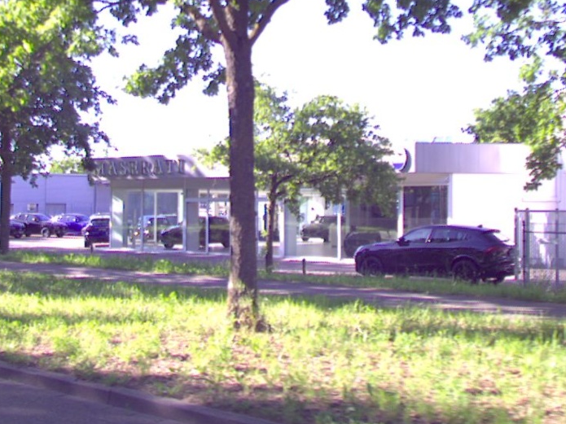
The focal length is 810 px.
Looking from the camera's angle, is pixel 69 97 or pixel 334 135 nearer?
pixel 334 135

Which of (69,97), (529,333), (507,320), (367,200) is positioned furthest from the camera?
(69,97)

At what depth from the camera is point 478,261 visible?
21938 mm

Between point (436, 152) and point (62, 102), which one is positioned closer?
point (62, 102)

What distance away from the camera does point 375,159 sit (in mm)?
17848

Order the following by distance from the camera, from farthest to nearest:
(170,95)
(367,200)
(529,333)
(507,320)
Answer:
(367,200), (170,95), (507,320), (529,333)

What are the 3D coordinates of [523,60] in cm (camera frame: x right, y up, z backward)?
(438, 271, -1510)

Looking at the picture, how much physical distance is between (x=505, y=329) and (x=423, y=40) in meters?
4.48

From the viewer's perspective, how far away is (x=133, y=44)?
1007 centimetres

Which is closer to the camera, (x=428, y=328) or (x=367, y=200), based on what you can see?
(x=428, y=328)

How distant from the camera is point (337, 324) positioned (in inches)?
399

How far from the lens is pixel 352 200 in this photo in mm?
19692

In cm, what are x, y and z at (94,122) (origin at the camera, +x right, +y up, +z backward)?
(-624, 289, -2648)

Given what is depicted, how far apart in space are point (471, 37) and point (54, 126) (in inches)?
525

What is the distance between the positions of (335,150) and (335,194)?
1.51 meters

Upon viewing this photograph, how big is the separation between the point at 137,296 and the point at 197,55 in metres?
4.10

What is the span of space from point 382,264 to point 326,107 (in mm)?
6780

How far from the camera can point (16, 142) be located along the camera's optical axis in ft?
90.5

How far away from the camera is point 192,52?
11891 mm

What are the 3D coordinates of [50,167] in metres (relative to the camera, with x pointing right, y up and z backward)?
(-7.98, 1.50, -27.47)

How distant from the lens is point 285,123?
17.8 m

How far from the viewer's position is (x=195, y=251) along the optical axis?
38.4 metres

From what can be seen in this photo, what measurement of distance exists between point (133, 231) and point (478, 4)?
34.6 meters
